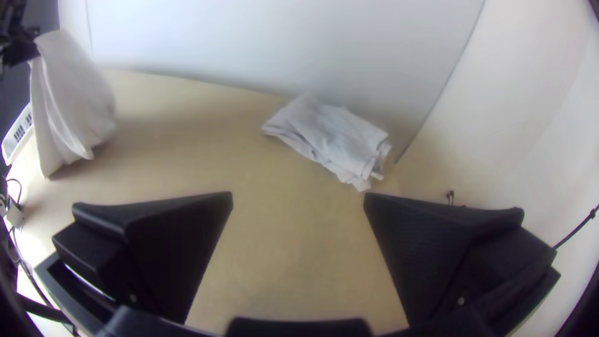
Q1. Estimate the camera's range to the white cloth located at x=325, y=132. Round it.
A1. 47 centimetres

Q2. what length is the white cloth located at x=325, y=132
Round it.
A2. 27 centimetres

